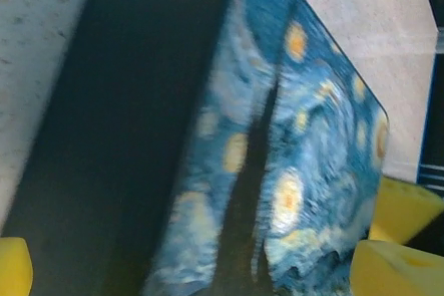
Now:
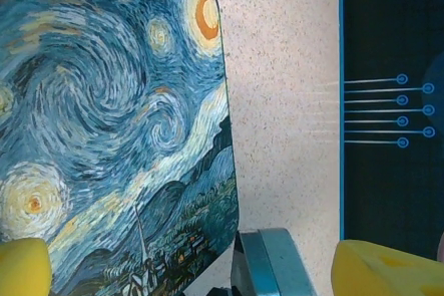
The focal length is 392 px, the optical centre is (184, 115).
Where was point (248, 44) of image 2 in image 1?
hidden
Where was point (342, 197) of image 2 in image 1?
hidden
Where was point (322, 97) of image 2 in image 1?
[403, 173]
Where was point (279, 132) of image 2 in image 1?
hidden
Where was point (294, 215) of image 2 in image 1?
hidden
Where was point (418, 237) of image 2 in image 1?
out of view
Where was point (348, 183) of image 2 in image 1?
hidden
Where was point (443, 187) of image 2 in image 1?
out of view
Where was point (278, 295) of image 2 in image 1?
out of view
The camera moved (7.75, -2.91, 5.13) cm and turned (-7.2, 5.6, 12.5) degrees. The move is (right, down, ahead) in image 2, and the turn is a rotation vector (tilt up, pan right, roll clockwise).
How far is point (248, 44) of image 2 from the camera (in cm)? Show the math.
In image 1: hidden, so can't triangulate
Depth ≈ 38.3 cm
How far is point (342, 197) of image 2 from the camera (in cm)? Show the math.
In image 1: hidden, so can't triangulate
Depth ≈ 69.5 cm
